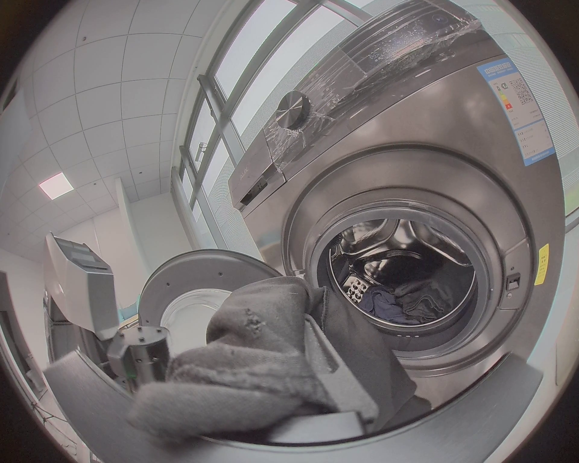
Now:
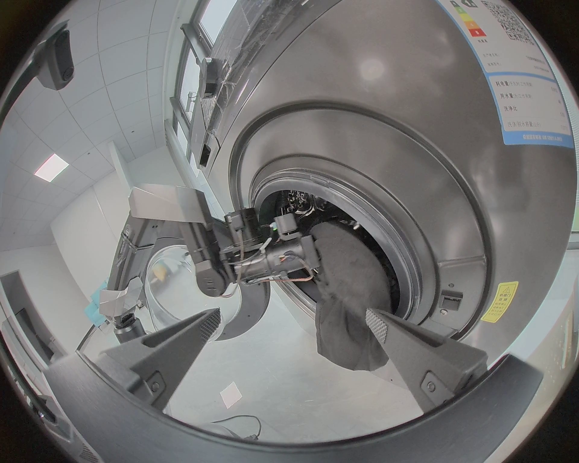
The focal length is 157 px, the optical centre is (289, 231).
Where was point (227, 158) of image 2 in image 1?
[295, 191]
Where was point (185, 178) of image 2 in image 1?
[186, 225]
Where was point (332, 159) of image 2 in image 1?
[427, 189]
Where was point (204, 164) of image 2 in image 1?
[246, 201]
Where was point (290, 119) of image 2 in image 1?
[393, 156]
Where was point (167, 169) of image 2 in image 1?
[169, 215]
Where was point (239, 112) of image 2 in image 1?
[332, 146]
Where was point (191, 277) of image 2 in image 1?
hidden
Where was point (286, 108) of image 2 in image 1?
[391, 147]
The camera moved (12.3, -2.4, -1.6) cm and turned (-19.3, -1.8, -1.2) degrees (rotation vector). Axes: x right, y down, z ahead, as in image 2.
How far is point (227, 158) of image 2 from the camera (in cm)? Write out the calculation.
Same point in image 1: (295, 191)
Lens distortion: too large to triangulate
Depth ≈ 24.4 cm
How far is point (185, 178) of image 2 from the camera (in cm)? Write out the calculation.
Same point in image 1: (186, 225)
Lens distortion: too large to triangulate
Depth ≈ 292.7 cm
